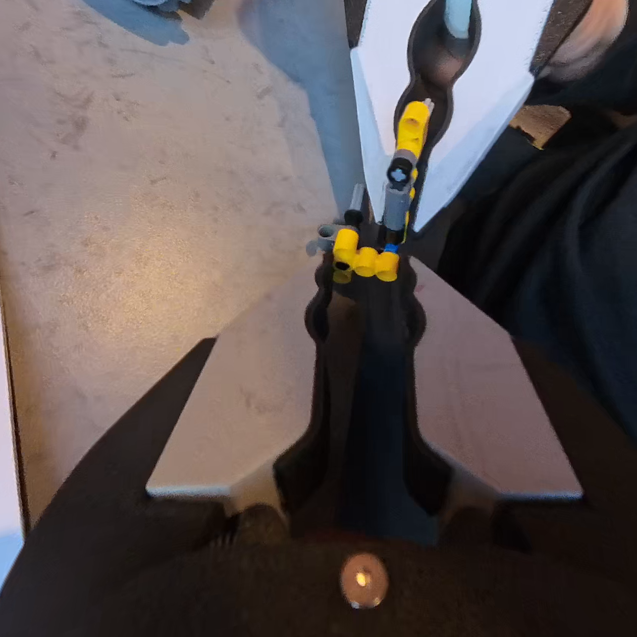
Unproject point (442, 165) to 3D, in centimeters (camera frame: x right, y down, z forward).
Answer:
(4.3, -5.2, 13.0)

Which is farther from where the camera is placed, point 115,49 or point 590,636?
point 115,49

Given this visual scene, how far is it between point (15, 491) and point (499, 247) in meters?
0.266

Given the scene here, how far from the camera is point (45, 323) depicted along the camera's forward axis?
0.120m

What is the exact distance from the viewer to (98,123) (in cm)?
13.6

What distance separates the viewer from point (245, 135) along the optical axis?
155 millimetres

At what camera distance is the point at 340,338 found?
0.153 m

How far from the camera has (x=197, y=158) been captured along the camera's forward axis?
0.146 metres

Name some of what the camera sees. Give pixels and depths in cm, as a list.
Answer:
- table (134, 179): 13.7 cm

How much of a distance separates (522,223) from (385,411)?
0.181m

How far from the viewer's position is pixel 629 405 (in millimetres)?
183

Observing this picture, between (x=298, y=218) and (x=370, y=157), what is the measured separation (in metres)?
0.036

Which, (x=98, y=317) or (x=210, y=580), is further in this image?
(x=98, y=317)

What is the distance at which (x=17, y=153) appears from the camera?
126 millimetres

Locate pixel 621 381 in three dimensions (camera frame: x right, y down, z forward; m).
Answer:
(0.152, 0.031, 0.186)

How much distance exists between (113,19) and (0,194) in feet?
0.244

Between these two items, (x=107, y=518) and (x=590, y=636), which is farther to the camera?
(x=107, y=518)

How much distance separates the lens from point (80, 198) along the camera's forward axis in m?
0.129
